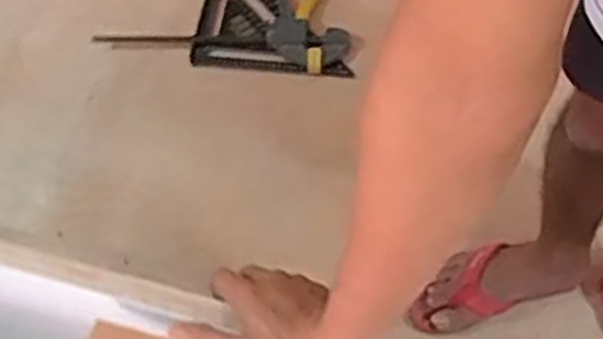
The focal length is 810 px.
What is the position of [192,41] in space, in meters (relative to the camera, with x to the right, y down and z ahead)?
(-0.204, -0.239, 1.496)

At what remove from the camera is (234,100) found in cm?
145.8

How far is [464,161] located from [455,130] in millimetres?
23

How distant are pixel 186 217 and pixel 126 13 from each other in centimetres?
53.6

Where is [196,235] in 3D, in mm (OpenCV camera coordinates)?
(-170, 105, 1339)

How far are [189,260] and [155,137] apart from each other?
255mm

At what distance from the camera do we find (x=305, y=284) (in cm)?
61.5

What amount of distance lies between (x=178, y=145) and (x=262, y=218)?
21.4 centimetres

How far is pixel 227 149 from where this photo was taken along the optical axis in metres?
1.42

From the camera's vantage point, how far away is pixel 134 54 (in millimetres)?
1504

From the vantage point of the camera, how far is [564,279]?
48.18 inches

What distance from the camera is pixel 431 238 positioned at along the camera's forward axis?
45.5 centimetres

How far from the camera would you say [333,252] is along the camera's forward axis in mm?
1252

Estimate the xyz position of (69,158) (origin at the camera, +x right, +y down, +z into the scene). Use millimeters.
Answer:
(-402, -21, 1419)

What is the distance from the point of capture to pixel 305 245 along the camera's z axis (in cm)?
127.2

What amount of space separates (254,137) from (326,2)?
1.008 ft

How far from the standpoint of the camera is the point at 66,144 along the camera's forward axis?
1.43 m
